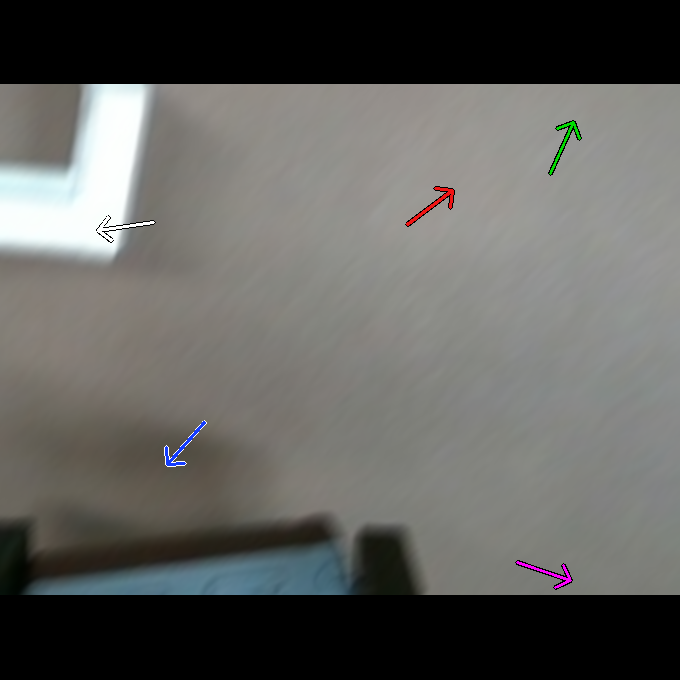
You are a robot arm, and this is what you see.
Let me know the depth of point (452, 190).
17.9cm.
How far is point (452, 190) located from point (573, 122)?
Straight line: 2.6cm.
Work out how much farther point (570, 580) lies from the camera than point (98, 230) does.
by 5.5cm
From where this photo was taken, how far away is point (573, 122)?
About 18.3cm from the camera.
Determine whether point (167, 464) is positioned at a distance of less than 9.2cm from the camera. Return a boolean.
false
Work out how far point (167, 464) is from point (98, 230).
I'd say 4.8cm.
